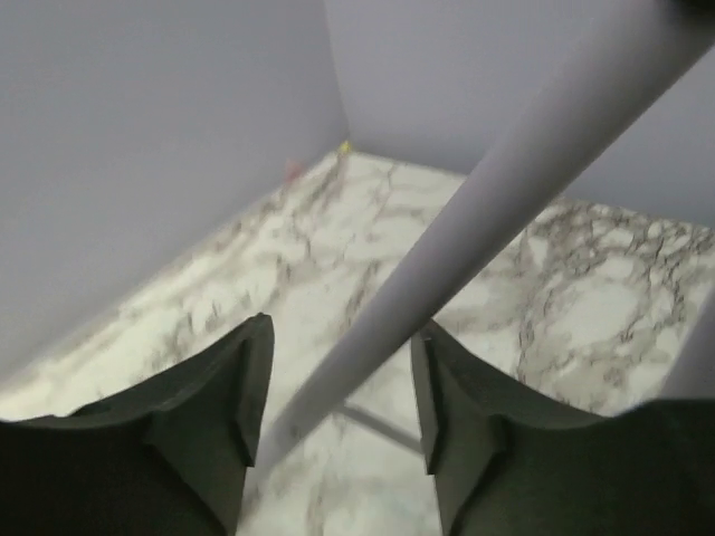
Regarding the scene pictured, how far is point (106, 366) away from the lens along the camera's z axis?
0.368 metres

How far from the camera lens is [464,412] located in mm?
84

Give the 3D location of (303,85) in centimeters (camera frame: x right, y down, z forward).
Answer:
(-7.2, -23.4, 54.3)

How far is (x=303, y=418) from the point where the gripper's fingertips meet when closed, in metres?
0.040

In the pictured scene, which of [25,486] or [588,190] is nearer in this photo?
[25,486]

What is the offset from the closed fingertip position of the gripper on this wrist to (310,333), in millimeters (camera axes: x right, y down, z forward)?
(-35, 31, 213)

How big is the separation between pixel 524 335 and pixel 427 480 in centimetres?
13.1

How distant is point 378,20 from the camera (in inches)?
19.54

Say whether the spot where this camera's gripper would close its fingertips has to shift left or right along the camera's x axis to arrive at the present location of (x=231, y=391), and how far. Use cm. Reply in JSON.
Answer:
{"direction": "left", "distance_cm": 2.5}

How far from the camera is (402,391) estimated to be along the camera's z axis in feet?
1.006

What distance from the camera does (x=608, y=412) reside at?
27.2cm

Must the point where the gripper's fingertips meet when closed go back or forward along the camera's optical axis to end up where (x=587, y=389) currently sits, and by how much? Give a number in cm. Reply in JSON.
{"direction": "forward", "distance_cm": 13.6}

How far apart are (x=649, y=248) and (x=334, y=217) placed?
0.302 meters

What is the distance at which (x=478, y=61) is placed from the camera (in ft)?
1.491

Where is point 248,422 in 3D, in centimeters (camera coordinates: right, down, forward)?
(-3.1, 4.1, 12.1)

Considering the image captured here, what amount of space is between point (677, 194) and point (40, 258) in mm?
579

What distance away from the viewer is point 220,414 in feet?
0.320

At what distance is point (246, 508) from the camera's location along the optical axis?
262mm

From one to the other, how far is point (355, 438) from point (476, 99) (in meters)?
0.381

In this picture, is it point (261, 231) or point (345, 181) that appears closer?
point (261, 231)

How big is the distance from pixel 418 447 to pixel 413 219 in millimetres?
248

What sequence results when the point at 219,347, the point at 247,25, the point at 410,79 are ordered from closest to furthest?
the point at 219,347 → the point at 247,25 → the point at 410,79

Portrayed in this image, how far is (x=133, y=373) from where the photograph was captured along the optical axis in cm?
35.8

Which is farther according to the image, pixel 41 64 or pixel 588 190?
pixel 588 190

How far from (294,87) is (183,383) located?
0.511m

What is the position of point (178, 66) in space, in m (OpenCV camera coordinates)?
(-0.175, -0.198, 0.415)

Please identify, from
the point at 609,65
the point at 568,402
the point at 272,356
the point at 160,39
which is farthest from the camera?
the point at 160,39
